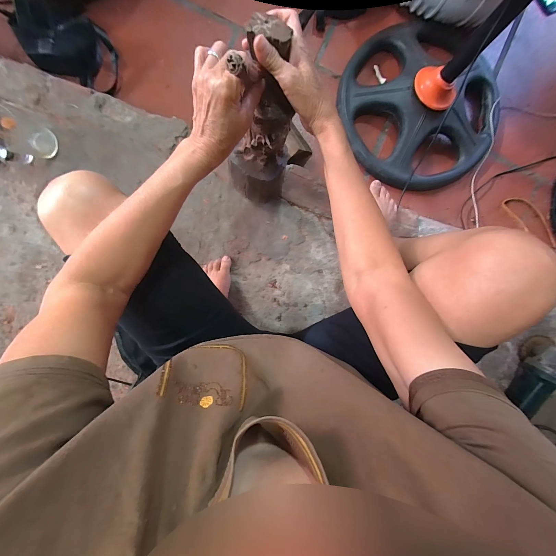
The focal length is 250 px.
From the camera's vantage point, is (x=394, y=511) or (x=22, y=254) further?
(x=22, y=254)

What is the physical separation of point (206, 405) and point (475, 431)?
19.3 cm

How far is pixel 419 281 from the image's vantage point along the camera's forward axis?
1.007ft

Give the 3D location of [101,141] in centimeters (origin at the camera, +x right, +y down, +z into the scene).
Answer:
(-42.8, -33.1, 61.0)

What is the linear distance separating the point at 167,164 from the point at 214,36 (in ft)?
2.090

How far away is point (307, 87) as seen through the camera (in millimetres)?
303

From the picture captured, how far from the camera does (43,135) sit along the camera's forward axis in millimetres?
606

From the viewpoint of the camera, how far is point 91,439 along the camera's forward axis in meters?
0.145

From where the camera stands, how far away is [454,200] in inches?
29.09

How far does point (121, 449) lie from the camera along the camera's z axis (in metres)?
0.151

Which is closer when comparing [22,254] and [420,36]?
[22,254]

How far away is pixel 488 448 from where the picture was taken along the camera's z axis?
0.154 metres

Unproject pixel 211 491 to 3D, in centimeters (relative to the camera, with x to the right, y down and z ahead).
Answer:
(-4.1, 13.2, 15.6)

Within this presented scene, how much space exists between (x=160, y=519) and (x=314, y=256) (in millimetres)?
580

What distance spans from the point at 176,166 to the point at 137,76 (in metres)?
0.637

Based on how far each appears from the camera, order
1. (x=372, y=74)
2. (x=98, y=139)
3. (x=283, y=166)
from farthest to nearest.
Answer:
1. (x=372, y=74)
2. (x=98, y=139)
3. (x=283, y=166)

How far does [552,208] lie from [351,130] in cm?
63.1

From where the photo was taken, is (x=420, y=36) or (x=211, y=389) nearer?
(x=211, y=389)

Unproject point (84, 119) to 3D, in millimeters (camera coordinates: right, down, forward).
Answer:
(-457, -375, 594)

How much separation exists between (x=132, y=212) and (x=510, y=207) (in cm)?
96.8

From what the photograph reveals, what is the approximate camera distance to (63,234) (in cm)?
31.0

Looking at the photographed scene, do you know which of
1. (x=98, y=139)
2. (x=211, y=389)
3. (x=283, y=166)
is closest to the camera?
(x=211, y=389)

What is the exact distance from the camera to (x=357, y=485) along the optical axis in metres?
0.168
